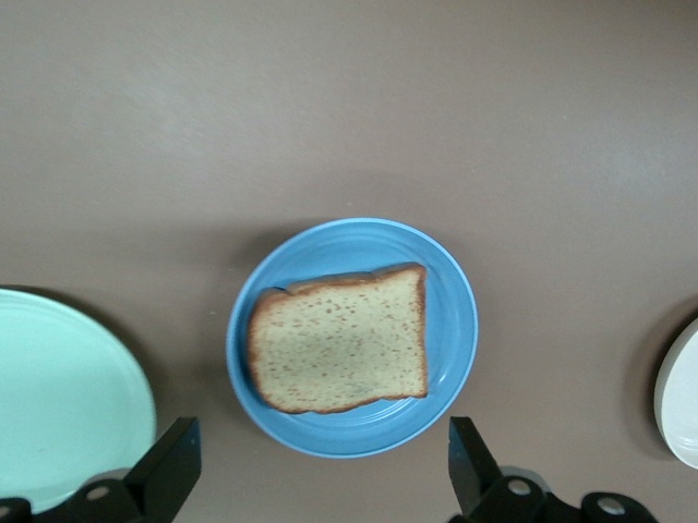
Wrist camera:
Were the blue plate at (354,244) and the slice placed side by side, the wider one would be the blue plate.
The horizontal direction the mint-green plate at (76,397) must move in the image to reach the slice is right.
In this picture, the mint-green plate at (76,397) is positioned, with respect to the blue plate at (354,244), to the left.
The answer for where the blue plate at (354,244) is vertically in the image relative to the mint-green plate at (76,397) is up.
